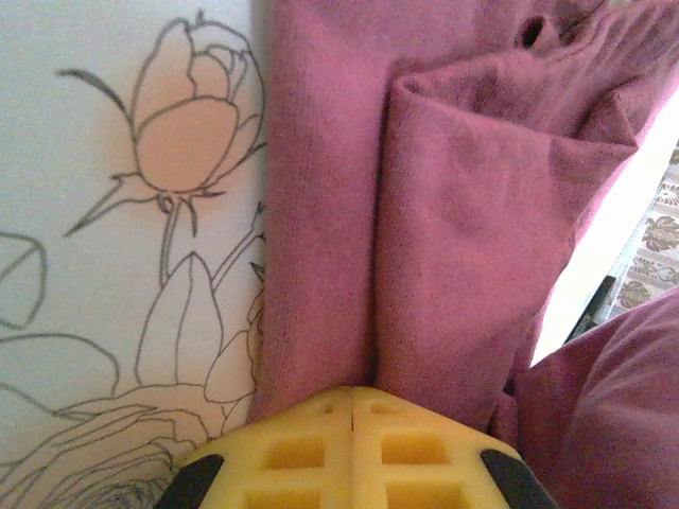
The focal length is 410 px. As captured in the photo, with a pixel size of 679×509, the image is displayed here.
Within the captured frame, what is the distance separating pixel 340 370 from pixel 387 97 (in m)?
0.052

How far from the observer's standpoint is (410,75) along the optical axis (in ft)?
0.213

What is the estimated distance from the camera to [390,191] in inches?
2.73

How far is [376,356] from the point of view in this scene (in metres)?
0.089

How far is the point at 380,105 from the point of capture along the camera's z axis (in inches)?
2.50

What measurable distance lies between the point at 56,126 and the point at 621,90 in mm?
126

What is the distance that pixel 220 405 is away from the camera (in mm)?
67

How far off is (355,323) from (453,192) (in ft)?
0.102

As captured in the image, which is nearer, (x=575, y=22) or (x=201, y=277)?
(x=201, y=277)

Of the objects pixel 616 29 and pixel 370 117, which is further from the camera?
pixel 616 29

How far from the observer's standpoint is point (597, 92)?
0.106 metres

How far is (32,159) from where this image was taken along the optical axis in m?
0.036

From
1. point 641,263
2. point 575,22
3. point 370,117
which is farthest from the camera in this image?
point 641,263

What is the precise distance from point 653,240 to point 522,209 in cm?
69.0

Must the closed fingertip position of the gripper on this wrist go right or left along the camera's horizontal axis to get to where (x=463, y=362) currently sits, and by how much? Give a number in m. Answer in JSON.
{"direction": "right", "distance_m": 0.028}

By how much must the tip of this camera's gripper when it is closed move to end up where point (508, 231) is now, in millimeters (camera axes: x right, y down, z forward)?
(37, -40, 2)

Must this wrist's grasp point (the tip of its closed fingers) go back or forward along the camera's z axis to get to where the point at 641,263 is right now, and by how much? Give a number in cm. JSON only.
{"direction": "forward", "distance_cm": 56.7}

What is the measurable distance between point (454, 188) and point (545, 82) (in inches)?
1.34

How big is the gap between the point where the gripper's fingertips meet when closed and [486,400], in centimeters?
4.8

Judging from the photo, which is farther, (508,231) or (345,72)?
(508,231)

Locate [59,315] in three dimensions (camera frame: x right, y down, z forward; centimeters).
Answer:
(-3.0, 0.6, 4.3)

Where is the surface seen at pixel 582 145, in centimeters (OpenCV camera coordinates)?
(5.9, -2.7, 10.0)

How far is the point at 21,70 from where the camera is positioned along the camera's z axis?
0.033 m

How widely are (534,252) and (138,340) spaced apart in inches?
3.67

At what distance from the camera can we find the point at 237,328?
0.063 m

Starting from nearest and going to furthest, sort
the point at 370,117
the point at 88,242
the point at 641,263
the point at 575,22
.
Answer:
the point at 88,242
the point at 370,117
the point at 575,22
the point at 641,263

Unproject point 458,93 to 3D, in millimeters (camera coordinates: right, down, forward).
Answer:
(20, -29, 73)
